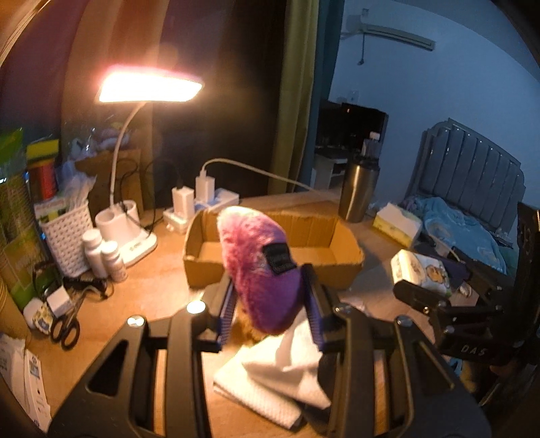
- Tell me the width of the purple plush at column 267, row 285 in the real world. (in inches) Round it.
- 1 inch
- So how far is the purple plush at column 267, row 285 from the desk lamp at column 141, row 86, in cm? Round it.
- 22 centimeters
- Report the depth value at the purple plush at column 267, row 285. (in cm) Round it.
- 9 centimeters
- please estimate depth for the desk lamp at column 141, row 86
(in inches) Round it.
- 6 inches
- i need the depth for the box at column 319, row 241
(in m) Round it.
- 0.40 meters
